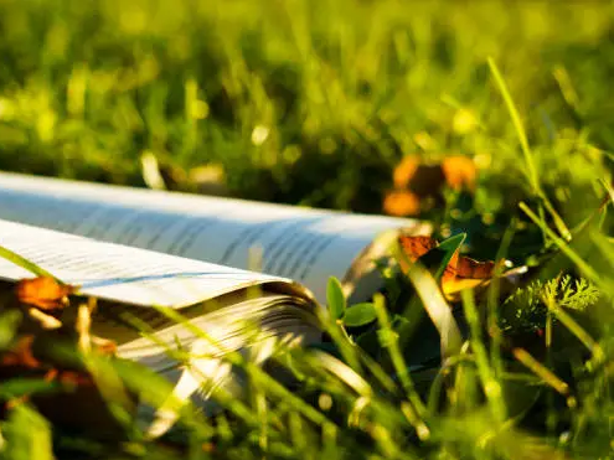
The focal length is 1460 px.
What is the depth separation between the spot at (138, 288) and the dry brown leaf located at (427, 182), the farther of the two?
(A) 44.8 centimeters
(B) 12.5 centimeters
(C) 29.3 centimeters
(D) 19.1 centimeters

(D) 19.1 centimeters

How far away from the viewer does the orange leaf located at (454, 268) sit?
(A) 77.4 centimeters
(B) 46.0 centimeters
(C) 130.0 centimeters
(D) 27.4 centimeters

(B) 46.0 centimeters

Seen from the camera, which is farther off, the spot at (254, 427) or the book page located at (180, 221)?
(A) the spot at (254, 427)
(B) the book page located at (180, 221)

(B) the book page located at (180, 221)

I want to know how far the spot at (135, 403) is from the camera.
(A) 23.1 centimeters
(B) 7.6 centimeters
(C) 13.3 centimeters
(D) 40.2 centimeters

(D) 40.2 centimeters

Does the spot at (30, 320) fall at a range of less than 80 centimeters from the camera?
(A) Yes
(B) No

(A) Yes

